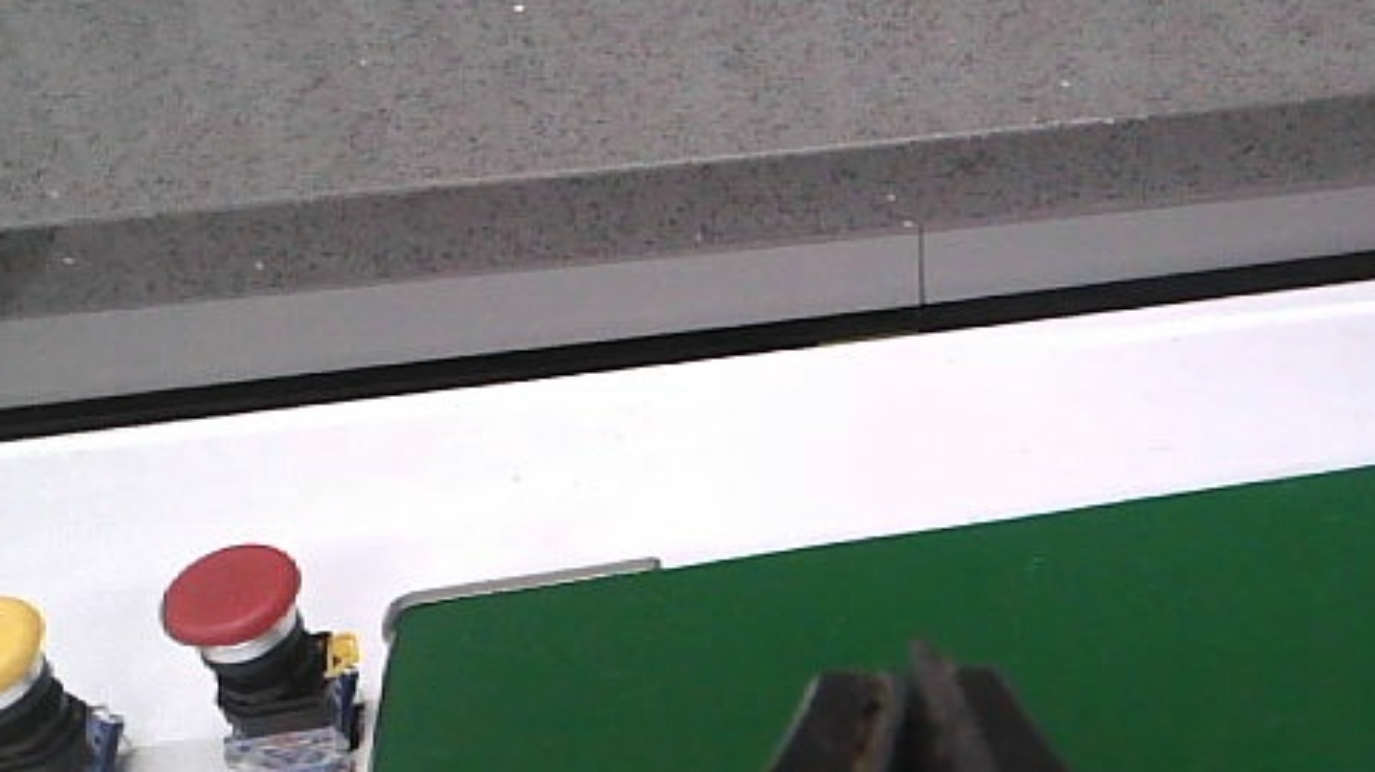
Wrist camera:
Which side of the red button at <236, 589> is the inner side, facing the yellow button at <12, 629>, in the image, right or left?
Answer: left
If the gripper were lined up over the red button at <236, 589> but meant to reach the yellow button at <12, 629>, which way should it shift in the image, left or right?
Answer: left
